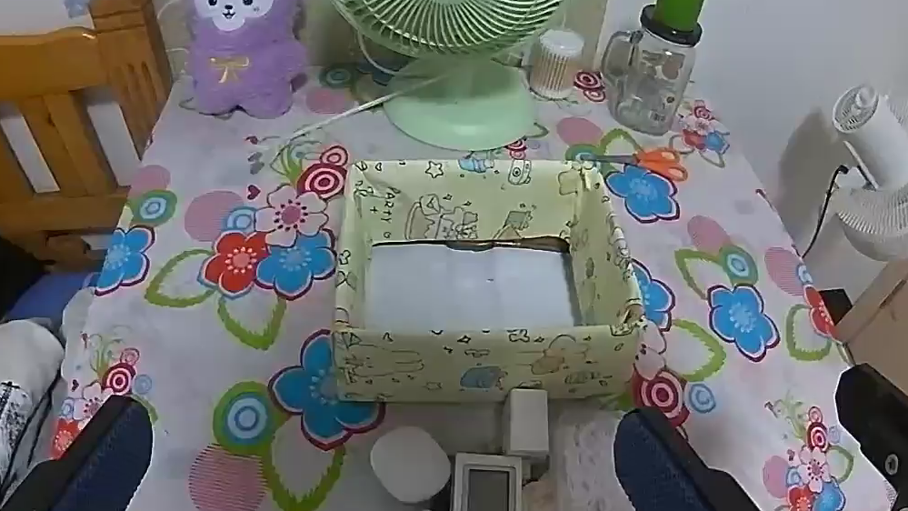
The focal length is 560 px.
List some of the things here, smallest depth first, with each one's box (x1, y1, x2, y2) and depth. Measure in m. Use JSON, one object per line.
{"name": "white power adapter", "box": [503, 387, 549, 459], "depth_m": 0.348}
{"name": "orange-handled scissors", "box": [584, 148, 689, 184], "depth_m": 0.566}

